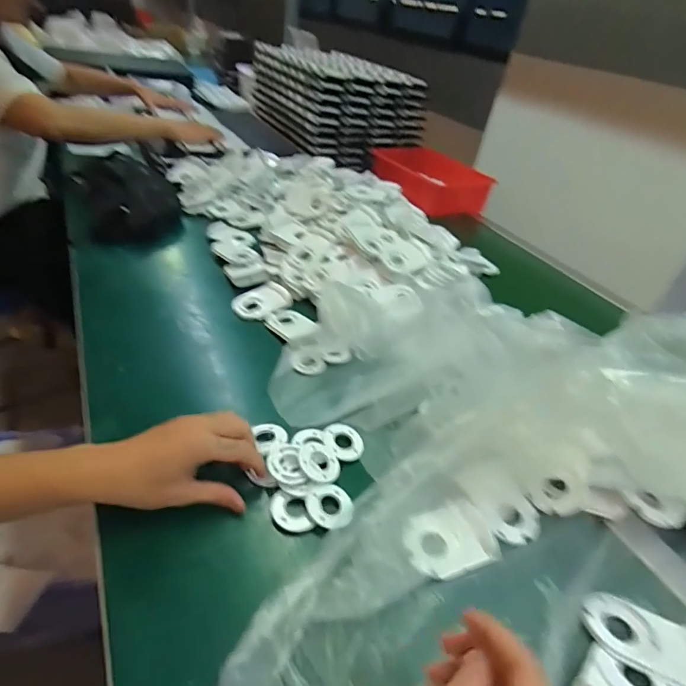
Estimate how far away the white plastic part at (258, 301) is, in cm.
66.4
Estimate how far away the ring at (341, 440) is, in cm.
46.8
